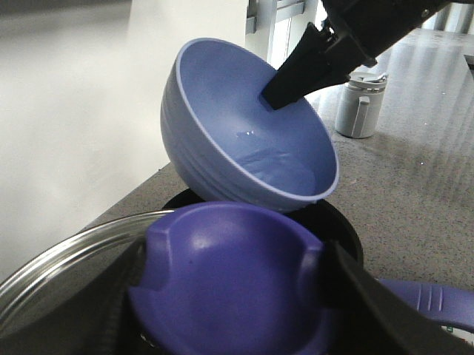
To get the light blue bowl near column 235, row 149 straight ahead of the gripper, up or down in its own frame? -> Down.
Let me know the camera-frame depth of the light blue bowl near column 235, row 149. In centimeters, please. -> 31.5 cm.
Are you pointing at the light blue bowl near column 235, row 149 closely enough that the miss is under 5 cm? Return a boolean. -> True
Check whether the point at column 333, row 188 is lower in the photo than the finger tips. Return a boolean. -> False.
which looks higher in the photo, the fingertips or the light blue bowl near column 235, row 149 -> The light blue bowl near column 235, row 149.
